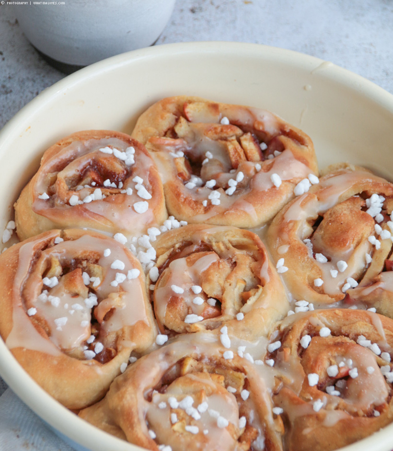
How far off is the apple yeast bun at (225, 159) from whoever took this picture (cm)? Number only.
37.4

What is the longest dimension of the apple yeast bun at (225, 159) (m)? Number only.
0.090

